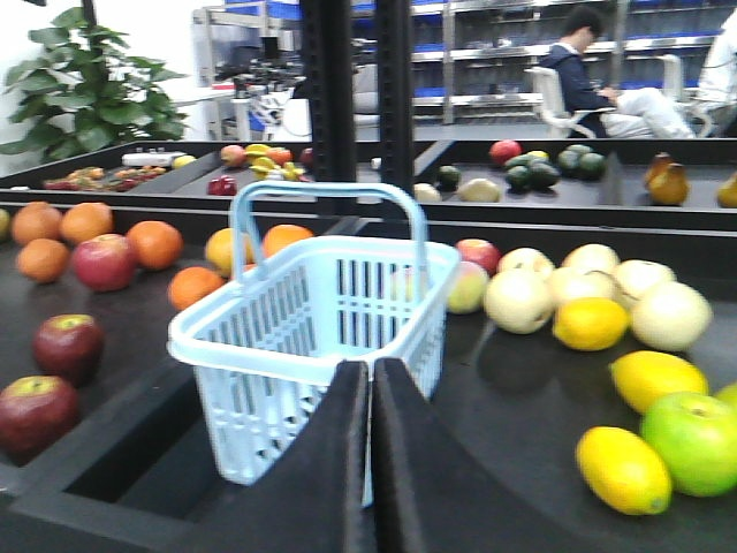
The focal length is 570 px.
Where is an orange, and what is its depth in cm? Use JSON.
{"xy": [157, 242], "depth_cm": 99.9}
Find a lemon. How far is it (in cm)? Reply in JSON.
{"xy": [620, 467], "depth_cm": 44.0}
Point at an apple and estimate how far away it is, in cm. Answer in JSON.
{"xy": [689, 426], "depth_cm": 45.1}
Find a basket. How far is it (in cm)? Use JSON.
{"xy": [370, 302], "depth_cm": 66.1}
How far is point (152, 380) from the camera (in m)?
0.549
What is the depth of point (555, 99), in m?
3.094
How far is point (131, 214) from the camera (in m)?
1.190
